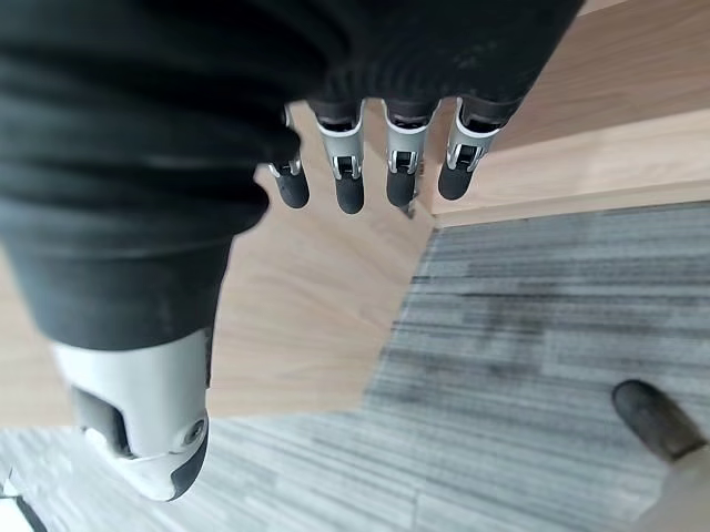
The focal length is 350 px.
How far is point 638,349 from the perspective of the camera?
51.4cm

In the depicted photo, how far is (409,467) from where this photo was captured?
64.7 centimetres

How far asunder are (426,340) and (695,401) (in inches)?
15.09

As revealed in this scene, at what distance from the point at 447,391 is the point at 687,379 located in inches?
13.07

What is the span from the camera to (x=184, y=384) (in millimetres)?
67

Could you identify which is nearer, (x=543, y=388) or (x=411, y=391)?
(x=543, y=388)

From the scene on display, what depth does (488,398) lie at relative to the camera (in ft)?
1.980

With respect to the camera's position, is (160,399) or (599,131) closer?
(160,399)

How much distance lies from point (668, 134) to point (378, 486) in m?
0.743

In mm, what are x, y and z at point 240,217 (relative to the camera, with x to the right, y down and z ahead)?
(-18, -12, 63)

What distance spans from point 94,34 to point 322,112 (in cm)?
7.7

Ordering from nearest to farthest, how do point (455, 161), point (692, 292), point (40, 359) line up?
1. point (455, 161)
2. point (40, 359)
3. point (692, 292)

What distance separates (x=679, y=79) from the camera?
49.9 cm

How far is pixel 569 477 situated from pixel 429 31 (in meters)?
0.652

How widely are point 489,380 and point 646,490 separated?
0.778 ft

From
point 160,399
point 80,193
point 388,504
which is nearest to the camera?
point 80,193

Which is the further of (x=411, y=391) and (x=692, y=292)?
(x=411, y=391)

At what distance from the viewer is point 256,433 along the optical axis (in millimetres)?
874

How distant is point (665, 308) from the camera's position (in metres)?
0.509

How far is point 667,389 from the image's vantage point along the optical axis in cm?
48.5

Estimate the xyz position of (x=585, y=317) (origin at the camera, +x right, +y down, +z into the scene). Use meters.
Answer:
(0.391, 0.052, 0.559)

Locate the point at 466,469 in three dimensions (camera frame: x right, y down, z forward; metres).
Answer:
(0.214, 0.312, 0.595)

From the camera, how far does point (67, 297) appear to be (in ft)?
0.157
